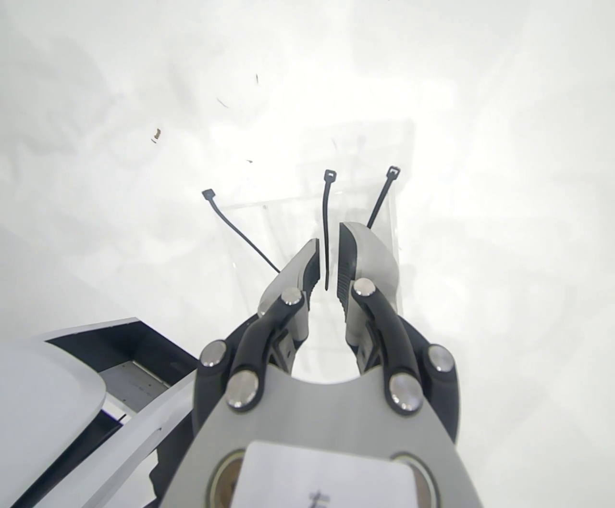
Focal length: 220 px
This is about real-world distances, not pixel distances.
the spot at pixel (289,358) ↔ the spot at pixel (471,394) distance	15.8 cm.
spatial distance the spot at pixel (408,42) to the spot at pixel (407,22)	0.8 cm.
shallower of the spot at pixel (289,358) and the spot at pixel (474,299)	The spot at pixel (289,358).
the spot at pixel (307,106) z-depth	12.5 cm.
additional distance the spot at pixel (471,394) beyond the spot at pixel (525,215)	4.4 cm.
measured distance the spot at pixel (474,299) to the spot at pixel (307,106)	15.7 cm.
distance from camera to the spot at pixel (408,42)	10.4 cm.
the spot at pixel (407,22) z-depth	10.2 cm.
